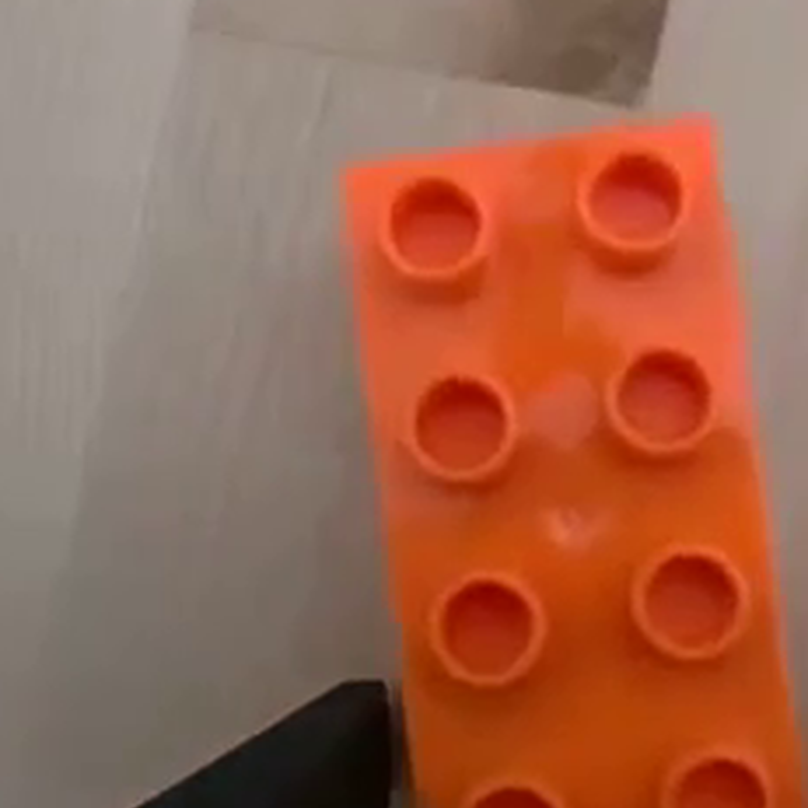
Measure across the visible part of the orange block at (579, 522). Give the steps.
Real size: about 3.2 cm
Opposite edges: (388, 549), (759, 498)
Size in pixels = sqrt((759 - 388)^2 + (549 - 498)^2) = 374 px
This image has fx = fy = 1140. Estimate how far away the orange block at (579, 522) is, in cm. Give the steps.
Distance = focal length * real size / size in pixels = 1140 * 3.2 / 374 = 9.8 cm
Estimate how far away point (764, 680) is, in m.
0.10
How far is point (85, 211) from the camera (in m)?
0.12
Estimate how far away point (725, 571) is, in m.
0.09
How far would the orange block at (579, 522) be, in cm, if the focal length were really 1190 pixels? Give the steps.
Distance = focal length * real size / size in pixels = 1190 * 3.2 / 374 = 10.2 cm
